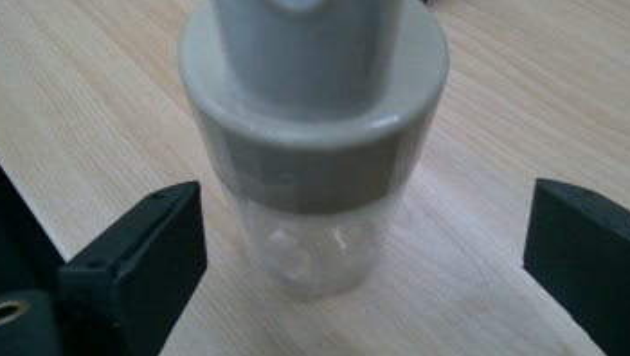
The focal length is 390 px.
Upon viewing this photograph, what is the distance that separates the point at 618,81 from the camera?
8.82 inches

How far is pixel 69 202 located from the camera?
0.181m

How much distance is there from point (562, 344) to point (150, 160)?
0.196 m

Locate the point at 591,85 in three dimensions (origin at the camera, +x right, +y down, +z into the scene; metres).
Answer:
(0.163, -0.055, 0.222)

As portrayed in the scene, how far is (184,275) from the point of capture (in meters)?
0.086

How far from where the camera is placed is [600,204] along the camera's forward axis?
79 mm

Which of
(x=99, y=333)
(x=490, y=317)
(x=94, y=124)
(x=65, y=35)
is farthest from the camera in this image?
(x=65, y=35)

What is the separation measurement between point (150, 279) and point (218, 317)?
92 millimetres

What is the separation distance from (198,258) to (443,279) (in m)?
0.109

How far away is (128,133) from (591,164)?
9.29 inches

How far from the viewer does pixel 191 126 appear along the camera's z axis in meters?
0.203

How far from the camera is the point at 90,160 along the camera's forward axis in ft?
0.632

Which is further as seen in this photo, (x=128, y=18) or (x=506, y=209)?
(x=128, y=18)

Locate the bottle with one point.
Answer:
(312, 178)

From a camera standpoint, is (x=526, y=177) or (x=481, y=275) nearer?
(x=481, y=275)

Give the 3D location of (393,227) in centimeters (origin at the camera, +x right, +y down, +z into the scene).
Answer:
(3.5, 2.2, 17.5)

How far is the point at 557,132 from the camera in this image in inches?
8.03

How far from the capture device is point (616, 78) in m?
0.226
